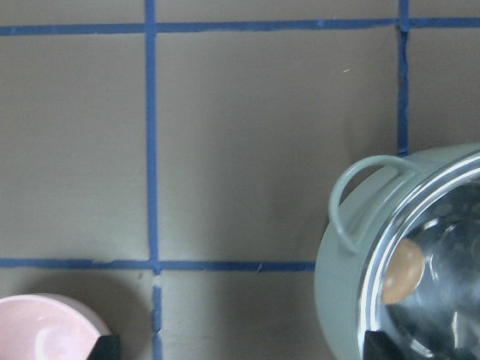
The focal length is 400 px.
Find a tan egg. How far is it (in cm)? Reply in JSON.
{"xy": [406, 265], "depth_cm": 31.1}
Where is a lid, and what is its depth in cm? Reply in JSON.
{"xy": [420, 297], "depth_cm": 34.7}
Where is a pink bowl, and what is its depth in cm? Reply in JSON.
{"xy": [26, 345], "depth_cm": 39.3}
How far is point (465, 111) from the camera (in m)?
0.380
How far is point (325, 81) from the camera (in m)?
0.386
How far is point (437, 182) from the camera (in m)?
0.256
